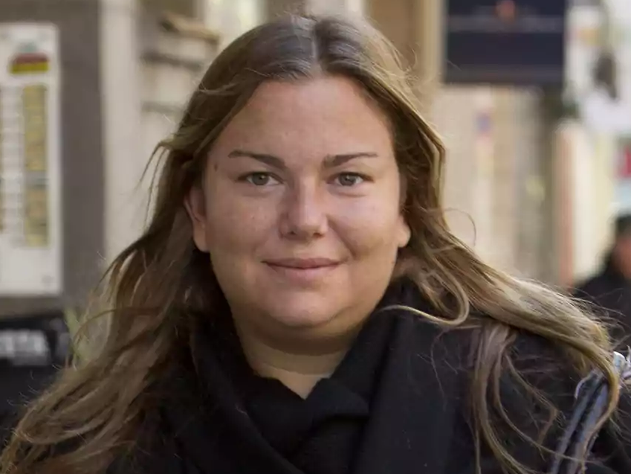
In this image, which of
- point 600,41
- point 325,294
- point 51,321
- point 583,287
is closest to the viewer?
point 325,294

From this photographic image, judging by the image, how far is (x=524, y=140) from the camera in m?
28.8

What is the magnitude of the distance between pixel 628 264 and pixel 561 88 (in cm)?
445

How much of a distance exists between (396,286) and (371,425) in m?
0.31

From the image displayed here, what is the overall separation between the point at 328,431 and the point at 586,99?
20.9 meters

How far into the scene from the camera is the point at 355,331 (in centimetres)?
352

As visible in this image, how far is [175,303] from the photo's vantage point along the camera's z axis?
12.3 feet

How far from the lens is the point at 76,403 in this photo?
3648 millimetres

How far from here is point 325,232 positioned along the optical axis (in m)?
3.34

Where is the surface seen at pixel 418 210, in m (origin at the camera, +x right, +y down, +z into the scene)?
(0.16, -0.04, 3.67)

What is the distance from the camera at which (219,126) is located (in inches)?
137

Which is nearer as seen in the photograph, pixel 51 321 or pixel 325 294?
pixel 325 294

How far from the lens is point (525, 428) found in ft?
11.0

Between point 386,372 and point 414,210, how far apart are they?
0.35 m

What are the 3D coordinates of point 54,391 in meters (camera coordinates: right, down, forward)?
(-0.40, 0.24, 3.74)

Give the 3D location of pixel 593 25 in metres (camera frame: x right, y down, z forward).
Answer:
(2.78, -2.11, 24.33)

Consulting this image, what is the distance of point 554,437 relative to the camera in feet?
11.0

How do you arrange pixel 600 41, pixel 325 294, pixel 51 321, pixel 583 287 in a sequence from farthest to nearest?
pixel 600 41 → pixel 583 287 → pixel 51 321 → pixel 325 294

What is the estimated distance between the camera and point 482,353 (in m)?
3.45

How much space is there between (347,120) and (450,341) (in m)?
0.36

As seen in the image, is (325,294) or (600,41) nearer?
(325,294)

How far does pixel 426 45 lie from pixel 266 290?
1360cm

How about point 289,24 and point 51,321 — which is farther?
point 51,321
